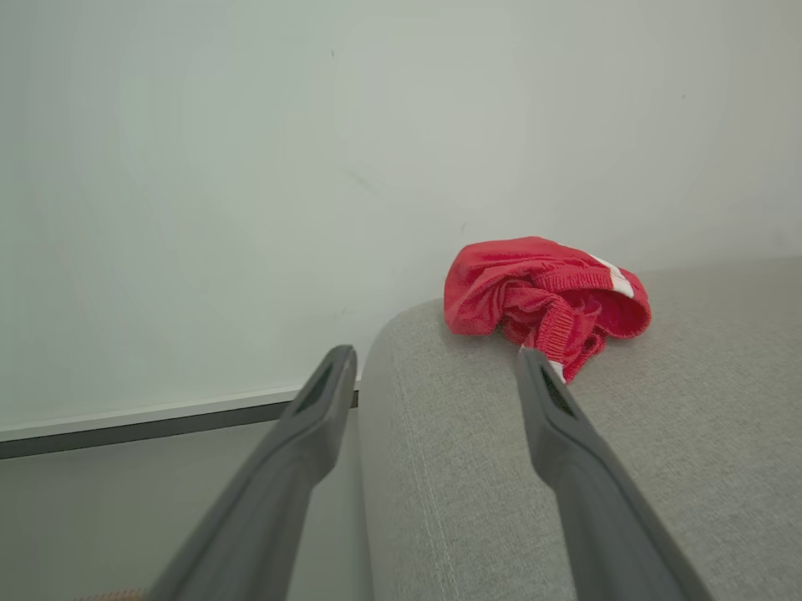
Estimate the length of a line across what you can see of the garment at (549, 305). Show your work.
Actual span ~ 16.3 cm
Edge pixels: (453, 263), (624, 338)
Span in the image = sqrt((624 - 453)**2 + (338 - 263)**2) = 187 px
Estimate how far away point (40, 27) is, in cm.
43.7
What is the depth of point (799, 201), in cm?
79.7
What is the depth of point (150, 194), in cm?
55.1
